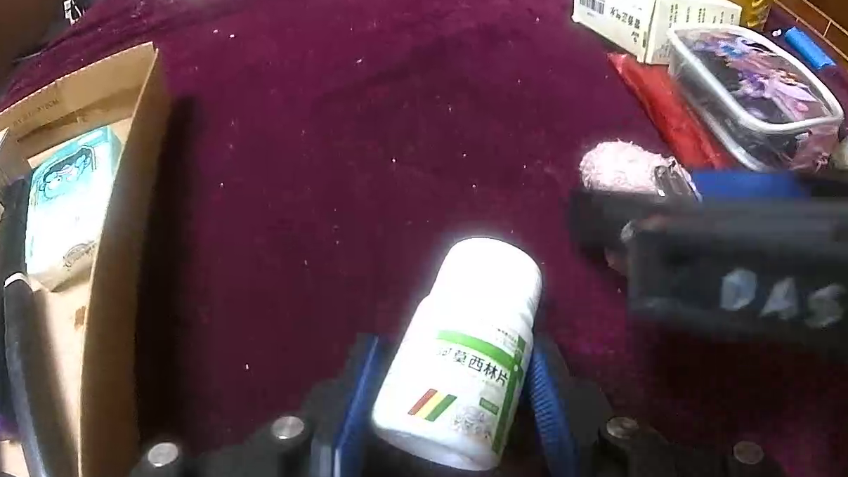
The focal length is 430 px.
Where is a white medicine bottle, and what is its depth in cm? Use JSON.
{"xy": [464, 362], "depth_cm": 9.5}
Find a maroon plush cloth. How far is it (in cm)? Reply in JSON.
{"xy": [352, 95], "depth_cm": 20.8}
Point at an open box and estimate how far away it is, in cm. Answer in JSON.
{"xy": [127, 151], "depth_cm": 13.0}
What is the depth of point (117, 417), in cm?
8.8
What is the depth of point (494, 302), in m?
0.108
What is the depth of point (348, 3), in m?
0.282
